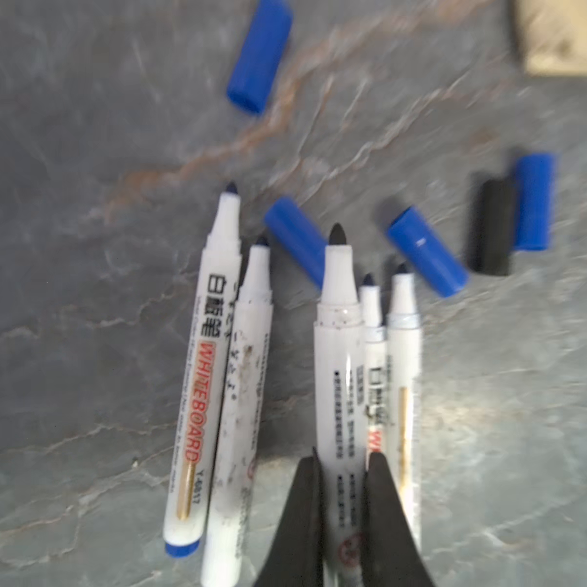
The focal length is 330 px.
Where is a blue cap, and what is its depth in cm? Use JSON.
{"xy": [411, 233], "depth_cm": 12.2}
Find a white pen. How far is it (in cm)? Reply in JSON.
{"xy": [218, 276], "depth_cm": 11.5}
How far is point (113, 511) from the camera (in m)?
0.126
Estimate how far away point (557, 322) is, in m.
0.142
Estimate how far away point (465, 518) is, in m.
0.140
